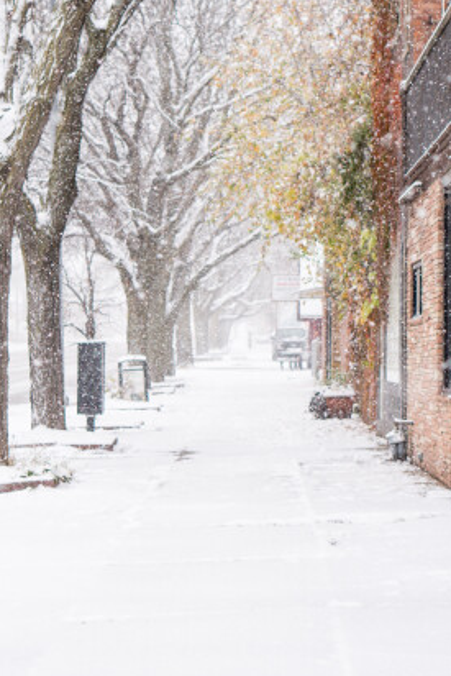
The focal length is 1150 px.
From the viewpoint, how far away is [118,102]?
2954cm

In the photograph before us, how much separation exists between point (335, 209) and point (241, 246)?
15.0 m

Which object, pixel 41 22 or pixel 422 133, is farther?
pixel 41 22

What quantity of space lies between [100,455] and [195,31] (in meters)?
16.1

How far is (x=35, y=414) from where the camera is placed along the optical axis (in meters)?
17.2

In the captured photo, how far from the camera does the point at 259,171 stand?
65.9 ft

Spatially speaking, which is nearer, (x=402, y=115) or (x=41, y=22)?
(x=402, y=115)

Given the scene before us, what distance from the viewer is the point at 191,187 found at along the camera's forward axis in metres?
31.9

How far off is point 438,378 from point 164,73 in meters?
18.6

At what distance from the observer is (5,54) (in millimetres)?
13746

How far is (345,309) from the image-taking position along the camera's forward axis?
860 inches

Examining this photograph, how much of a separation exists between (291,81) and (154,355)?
13.4m

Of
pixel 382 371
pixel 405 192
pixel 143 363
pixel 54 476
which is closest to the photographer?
pixel 54 476

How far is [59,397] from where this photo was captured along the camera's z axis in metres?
17.2

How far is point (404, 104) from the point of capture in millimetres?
16007

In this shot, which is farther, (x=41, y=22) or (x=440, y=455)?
(x=41, y=22)

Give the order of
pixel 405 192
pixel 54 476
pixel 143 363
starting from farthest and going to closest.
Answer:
pixel 143 363, pixel 405 192, pixel 54 476

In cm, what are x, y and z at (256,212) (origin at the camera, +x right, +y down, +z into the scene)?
(57, -230, 2093)

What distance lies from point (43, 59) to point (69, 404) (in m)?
14.3

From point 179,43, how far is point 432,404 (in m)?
19.8

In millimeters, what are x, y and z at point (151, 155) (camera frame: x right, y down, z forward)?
(-1983, -4912, 30707)

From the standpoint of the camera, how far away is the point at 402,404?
51.7 ft

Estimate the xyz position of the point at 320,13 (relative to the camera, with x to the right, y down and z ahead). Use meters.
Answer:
(1.74, -5.93, 20.85)
